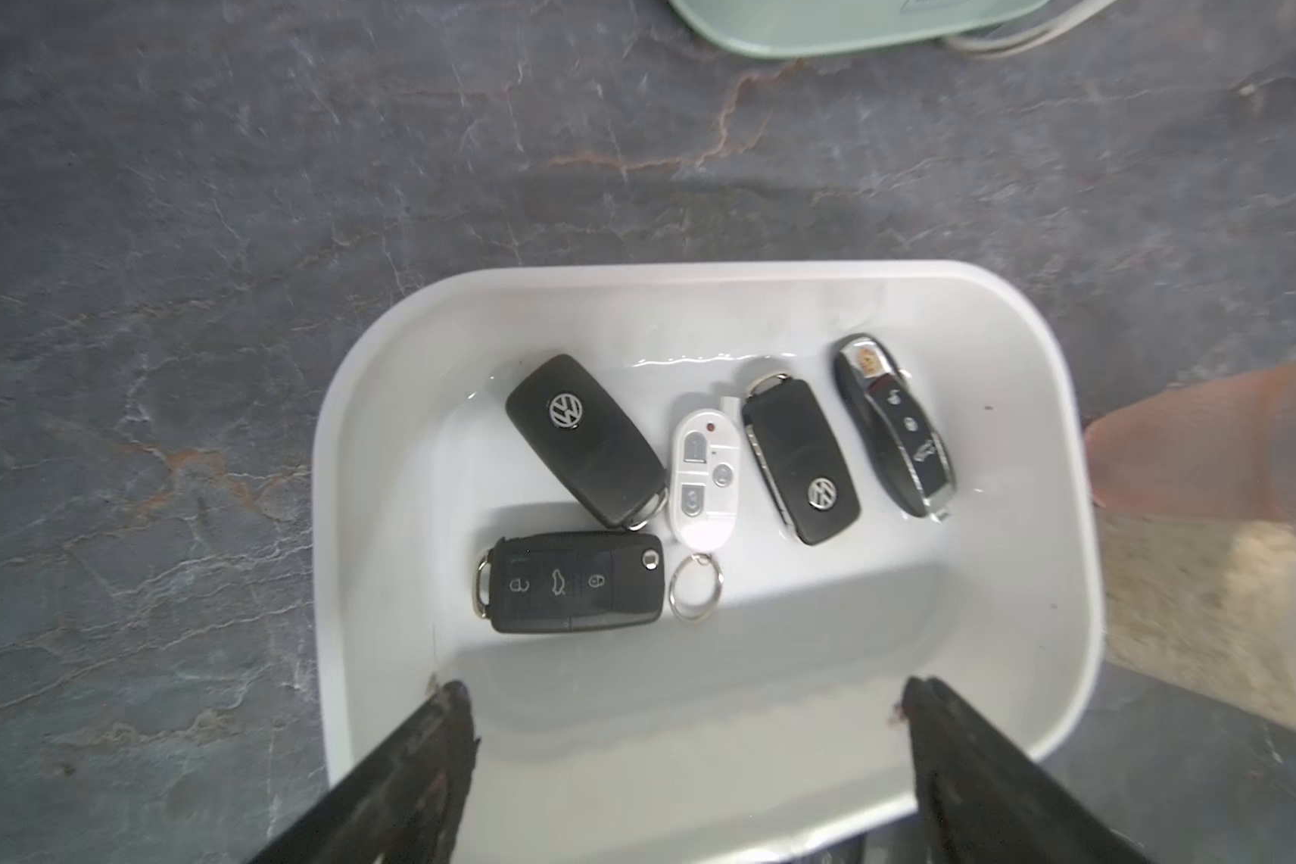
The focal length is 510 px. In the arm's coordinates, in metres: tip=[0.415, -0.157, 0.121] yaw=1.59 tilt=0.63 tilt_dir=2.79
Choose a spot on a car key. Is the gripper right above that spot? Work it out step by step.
Car key: pixel (565, 414)
Going straight down, the gripper lands at: (622, 591)
Gap right in the picture ≈ -0.022 m
Gap up in the picture ≈ 0.060 m
Picture right, in the arm's axes = (cos(yaw), sin(yaw)) = (cos(1.59), sin(1.59)) = (-0.019, 1.000)
Picture up, in the arm's axes = (-sin(yaw), cos(yaw)) = (-1.000, -0.019)
Move = gap right × picture right + gap up × picture up = -0.022 × (-0.019, 1.000) + 0.060 × (-1.000, -0.019) = (-0.060, -0.023) m
New position = tip + move = (0.415, -0.157) + (-0.060, -0.023) = (0.355, -0.180) m
Distance to move = √((-0.060)² + (-0.023)²) = 0.064 m
Lined up (within 0.02 m)? 0.064 ≥ 0.02, so no
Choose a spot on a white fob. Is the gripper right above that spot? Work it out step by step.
White fob: pixel (706, 474)
Going straight down, the gripper lands at: (622, 591)
Gap right in the picture ≈ 0.033 m
Gap up in the picture ≈ 0.040 m
Picture right, in the arm's axes = (cos(yaw), sin(yaw)) = (cos(1.59), sin(1.59)) = (-0.019, 1.000)
Picture up, in the arm's axes = (-sin(yaw), cos(yaw)) = (-1.000, -0.019)
Move = gap right × picture right + gap up × picture up = 0.033 × (-0.019, 1.000) + 0.040 × (-1.000, -0.019) = (-0.041, 0.032) m
New position = tip + move = (0.415, -0.157) + (-0.041, 0.032) = (0.374, -0.125) m
Distance to move = √((-0.041)² + 0.032²) = 0.052 m
Lined up (within 0.02 m)? 0.052 ≥ 0.02, so no
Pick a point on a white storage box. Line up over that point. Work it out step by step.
White storage box: pixel (717, 739)
Going straight down, the gripper lands at: (622, 591)
Gap right in the picture ≈ 0.037 m
Gap up in the picture ≈ -0.055 m
Picture right, in the arm's axes = (cos(yaw), sin(yaw)) = (cos(1.59), sin(1.59)) = (-0.019, 1.000)
Picture up, in the arm's axes = (-sin(yaw), cos(yaw)) = (-1.000, -0.019)
Move = gap right × picture right + gap up × picture up = 0.037 × (-0.019, 1.000) + (-0.055) × (-1.000, -0.019) = (0.054, 0.038) m
New position = tip + move = (0.415, -0.157) + (0.054, 0.038) = (0.469, -0.119) m
Distance to move = √(0.054² + 0.038²) = 0.066 m
Lined up before moving (within 0.02 m)? 0.066 ≥ 0.02, so no
